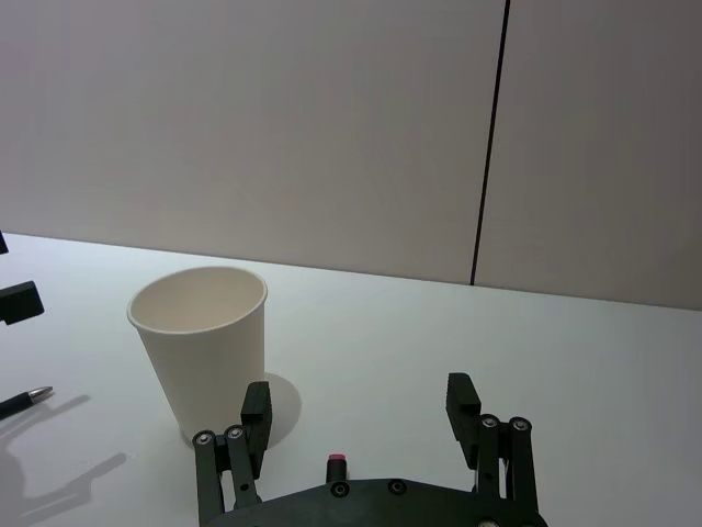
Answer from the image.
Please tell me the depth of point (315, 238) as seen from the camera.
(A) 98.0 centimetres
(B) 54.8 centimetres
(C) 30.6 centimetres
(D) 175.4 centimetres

B

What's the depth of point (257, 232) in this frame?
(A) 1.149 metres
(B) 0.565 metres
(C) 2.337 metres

B

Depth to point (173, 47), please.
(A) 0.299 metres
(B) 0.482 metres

B

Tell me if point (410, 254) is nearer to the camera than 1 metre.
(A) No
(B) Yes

B

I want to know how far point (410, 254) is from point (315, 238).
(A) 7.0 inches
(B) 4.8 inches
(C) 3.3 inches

B

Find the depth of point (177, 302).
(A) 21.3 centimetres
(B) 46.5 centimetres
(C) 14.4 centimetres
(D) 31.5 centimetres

D

